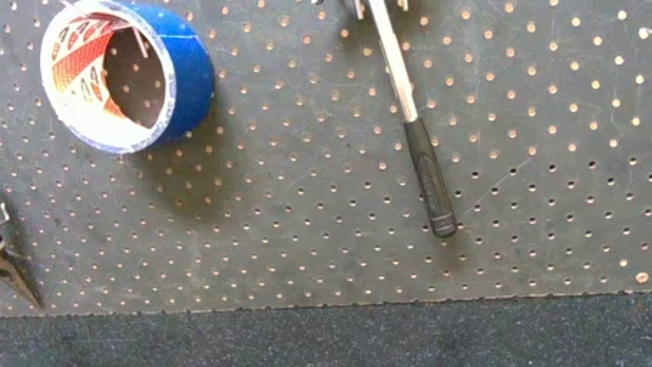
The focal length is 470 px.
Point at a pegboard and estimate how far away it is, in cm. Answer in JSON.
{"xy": [624, 105], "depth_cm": 29.5}
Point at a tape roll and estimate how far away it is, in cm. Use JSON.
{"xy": [85, 29], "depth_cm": 28.7}
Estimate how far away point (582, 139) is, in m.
0.31
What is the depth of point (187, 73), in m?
0.30
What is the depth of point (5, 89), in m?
0.36
